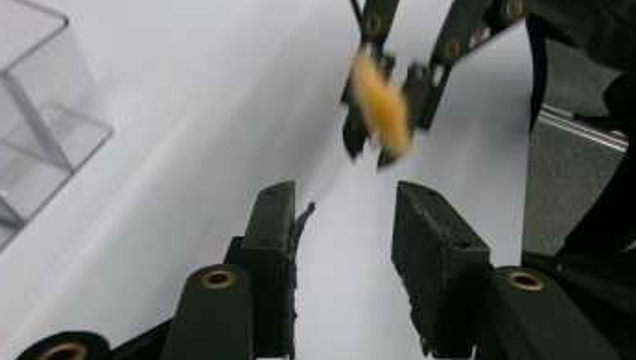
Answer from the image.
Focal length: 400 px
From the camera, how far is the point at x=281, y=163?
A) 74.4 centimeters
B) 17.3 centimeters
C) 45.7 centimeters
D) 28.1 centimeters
D)
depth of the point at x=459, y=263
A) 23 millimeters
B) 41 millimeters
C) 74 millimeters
C)
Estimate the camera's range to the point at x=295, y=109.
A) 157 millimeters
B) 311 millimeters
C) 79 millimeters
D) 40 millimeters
B)
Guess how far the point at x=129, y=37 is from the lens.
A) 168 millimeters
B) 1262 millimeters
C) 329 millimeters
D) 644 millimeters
C)
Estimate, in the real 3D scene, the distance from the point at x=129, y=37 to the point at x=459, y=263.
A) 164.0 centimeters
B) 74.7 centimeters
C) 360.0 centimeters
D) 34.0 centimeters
D)
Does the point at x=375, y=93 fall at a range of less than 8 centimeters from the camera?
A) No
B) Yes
A)
